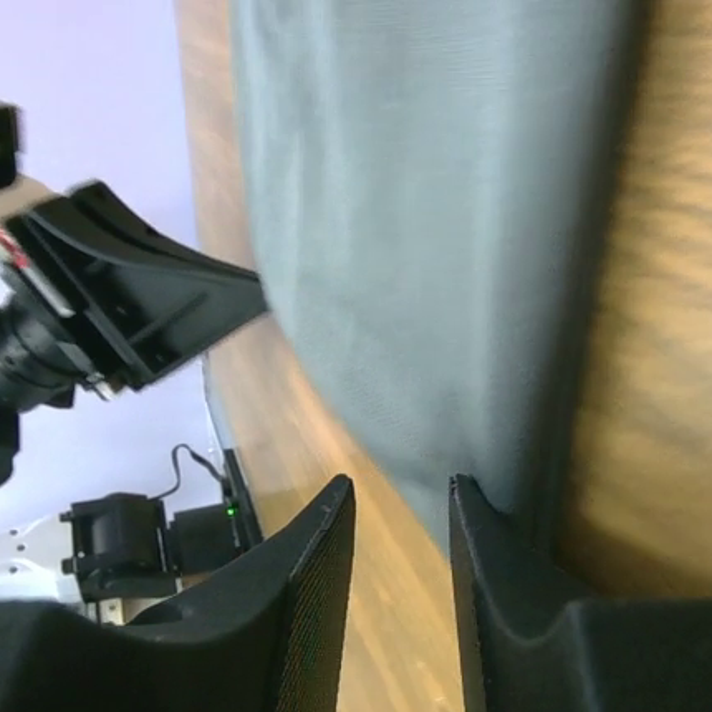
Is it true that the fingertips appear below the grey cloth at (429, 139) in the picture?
Yes.

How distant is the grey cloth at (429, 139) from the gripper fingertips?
7.6 cm.

